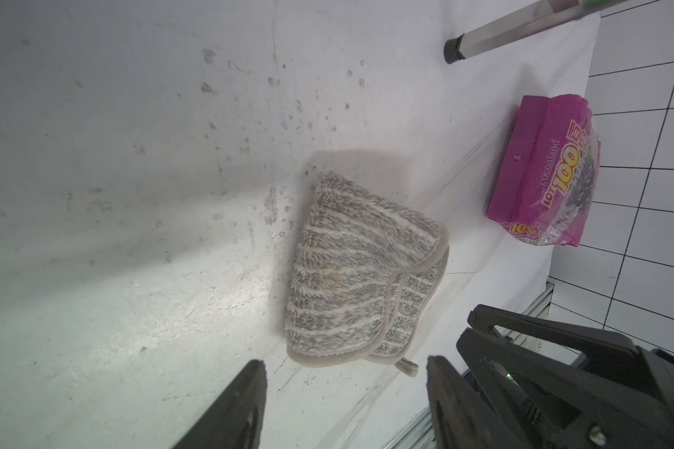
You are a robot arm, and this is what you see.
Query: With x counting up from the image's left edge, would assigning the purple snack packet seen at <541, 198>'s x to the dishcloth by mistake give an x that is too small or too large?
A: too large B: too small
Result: A
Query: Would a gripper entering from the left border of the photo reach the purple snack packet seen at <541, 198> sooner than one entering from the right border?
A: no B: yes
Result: A
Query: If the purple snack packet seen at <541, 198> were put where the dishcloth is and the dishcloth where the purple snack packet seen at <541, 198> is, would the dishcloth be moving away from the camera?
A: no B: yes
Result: B
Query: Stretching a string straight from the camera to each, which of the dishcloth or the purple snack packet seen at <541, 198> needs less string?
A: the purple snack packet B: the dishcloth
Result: B
